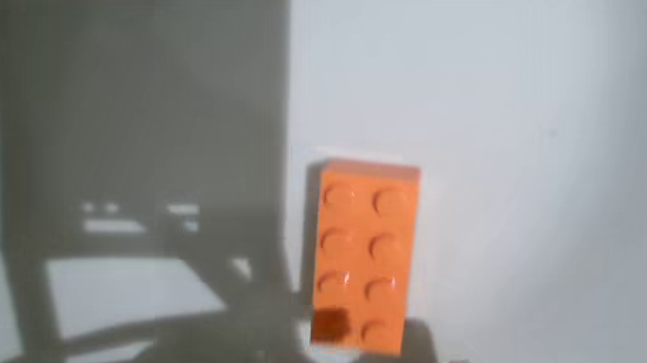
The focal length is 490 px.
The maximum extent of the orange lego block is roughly 4 cm.
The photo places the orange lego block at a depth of 10 cm.
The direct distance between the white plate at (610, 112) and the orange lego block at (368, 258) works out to 6 cm.
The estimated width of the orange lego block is 2 cm.
